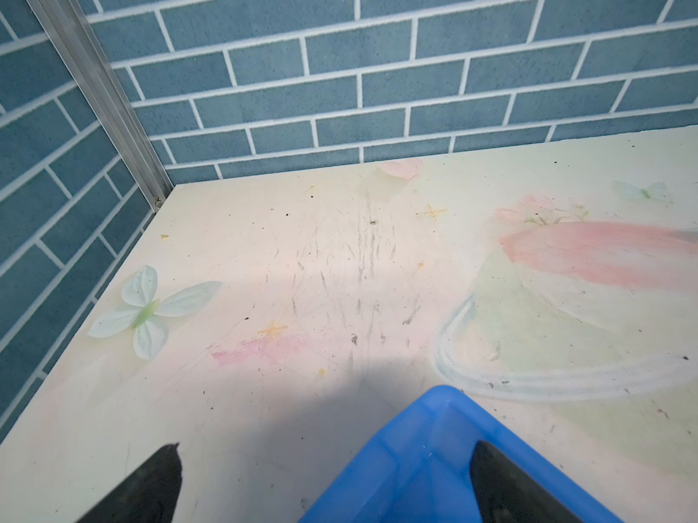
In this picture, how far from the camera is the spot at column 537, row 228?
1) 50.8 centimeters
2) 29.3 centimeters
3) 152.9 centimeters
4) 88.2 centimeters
2
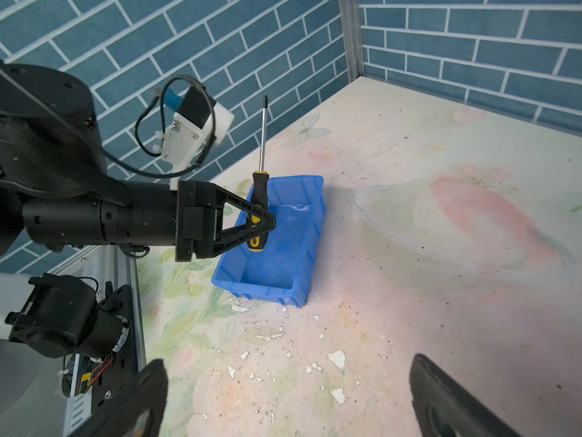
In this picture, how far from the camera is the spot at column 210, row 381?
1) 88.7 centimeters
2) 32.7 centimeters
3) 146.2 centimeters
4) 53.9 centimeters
2
